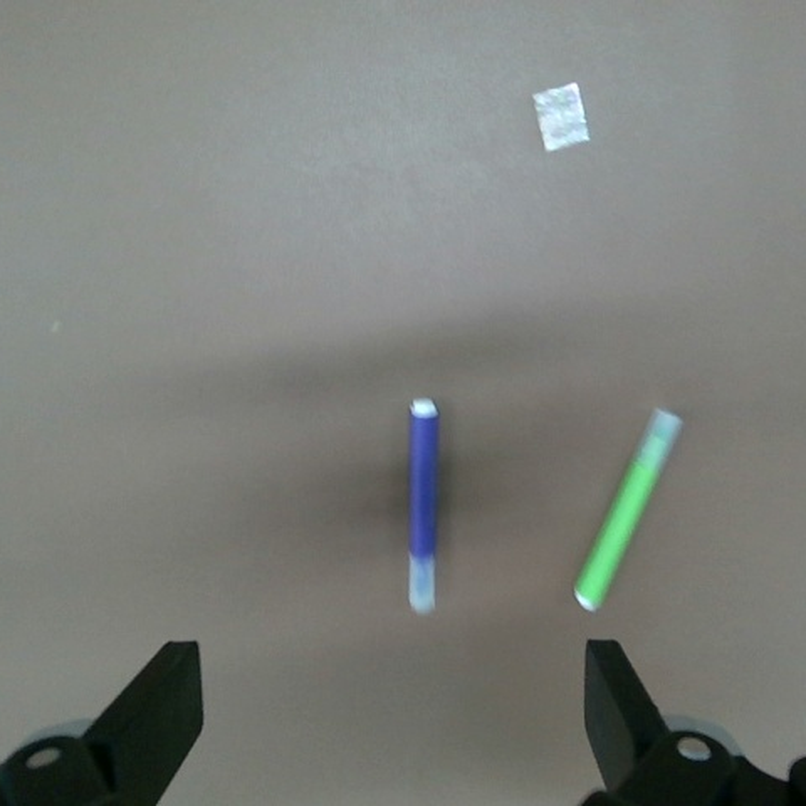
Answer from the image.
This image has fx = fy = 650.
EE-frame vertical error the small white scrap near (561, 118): 0.201 m up
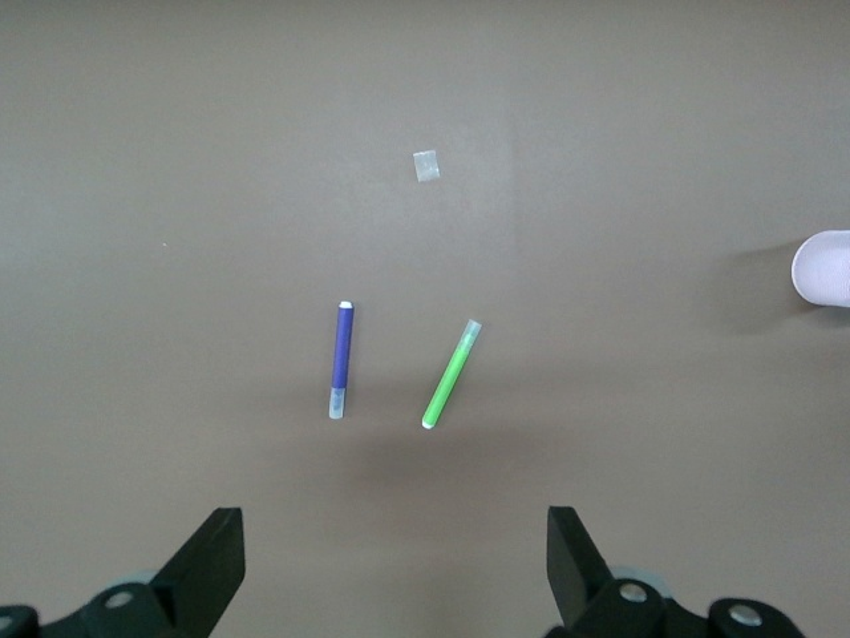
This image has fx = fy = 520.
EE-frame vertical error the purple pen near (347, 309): 0.044 m up
